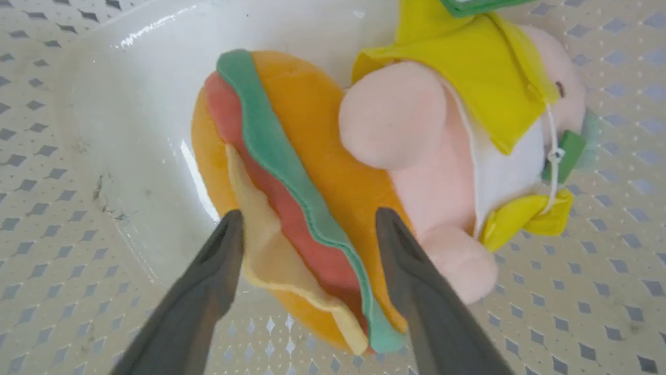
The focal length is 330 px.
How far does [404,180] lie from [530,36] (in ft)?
0.273

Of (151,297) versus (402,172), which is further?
(151,297)

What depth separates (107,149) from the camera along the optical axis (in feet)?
0.604

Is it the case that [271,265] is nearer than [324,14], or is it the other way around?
[271,265]

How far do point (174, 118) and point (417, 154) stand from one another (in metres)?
0.141

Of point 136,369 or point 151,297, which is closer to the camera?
point 136,369

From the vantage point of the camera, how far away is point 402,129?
0.110 m

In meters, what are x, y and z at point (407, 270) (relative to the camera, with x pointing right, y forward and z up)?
(0.017, 0.077, -0.020)

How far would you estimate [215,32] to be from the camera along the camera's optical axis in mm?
170

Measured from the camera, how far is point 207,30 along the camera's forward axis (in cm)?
17.0

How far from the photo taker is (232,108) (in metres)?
0.116

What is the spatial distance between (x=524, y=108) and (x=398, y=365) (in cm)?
14.3

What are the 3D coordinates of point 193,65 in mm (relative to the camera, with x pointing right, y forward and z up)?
(-76, 174, 66)

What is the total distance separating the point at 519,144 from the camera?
0.122m

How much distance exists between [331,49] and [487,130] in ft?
0.299

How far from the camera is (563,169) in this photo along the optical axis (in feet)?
0.459

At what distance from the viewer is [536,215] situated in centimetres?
14.3
